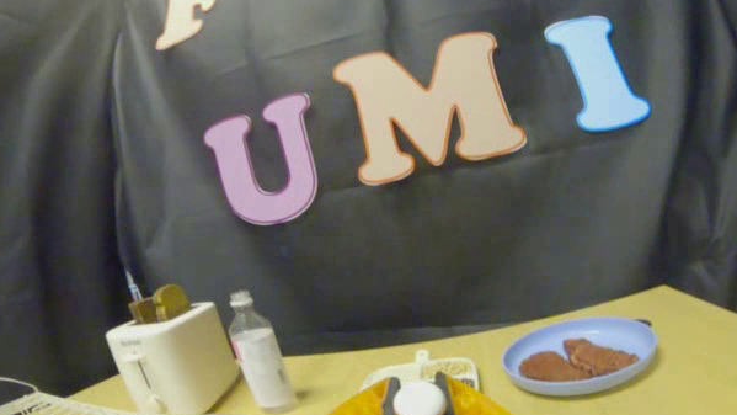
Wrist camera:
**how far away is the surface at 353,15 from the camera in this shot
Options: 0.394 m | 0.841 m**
0.841 m

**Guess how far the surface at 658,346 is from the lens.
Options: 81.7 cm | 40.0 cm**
40.0 cm

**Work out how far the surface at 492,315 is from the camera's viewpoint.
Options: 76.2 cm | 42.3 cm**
76.2 cm

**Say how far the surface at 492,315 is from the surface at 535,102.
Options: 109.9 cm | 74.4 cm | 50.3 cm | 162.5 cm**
50.3 cm

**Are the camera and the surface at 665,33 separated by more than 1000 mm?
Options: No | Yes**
No

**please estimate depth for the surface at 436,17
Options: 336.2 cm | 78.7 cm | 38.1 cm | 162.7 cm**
78.7 cm

